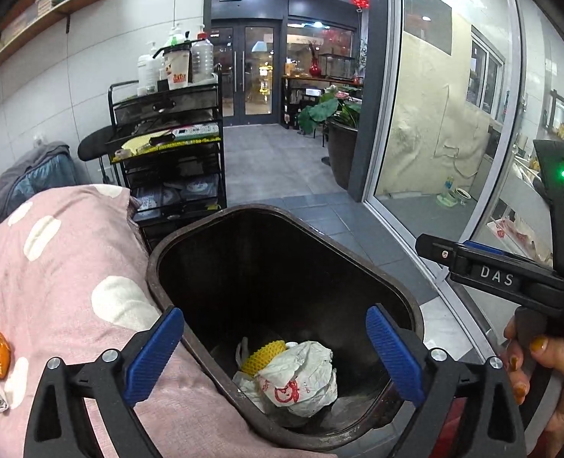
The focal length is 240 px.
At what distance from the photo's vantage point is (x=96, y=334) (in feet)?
0.362

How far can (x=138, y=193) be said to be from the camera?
2.302 ft

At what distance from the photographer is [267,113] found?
13.035 ft

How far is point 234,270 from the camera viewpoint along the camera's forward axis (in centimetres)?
37.8

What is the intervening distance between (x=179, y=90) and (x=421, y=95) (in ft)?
4.827

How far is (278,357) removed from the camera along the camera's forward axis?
0.360 meters

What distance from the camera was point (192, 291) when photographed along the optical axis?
32.7 centimetres

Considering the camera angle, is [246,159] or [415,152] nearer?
[415,152]

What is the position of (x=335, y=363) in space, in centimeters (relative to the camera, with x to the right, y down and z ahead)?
(9.9, 24.2, 36.8)

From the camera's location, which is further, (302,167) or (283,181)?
(302,167)

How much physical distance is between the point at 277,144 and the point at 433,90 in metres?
2.210

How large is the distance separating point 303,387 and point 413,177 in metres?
1.740

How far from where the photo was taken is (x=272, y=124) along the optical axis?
404.2 cm

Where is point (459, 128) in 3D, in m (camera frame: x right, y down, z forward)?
(1.488, -0.869, 1.409)

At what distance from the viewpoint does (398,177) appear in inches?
60.44

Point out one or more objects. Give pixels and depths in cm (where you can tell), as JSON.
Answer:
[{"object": "glass partition", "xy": [447, 119]}, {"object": "yellow foam net", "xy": [264, 356]}, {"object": "black wire cart", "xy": [168, 138]}, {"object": "dark brown trash bin", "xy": [313, 271], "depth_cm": 33.2}, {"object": "large potted plant", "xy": [336, 131], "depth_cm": 178.8}, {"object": "pink spotted cushion", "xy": [58, 268]}]

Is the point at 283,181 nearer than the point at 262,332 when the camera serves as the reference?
No

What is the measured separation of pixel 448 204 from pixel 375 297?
6.284 feet
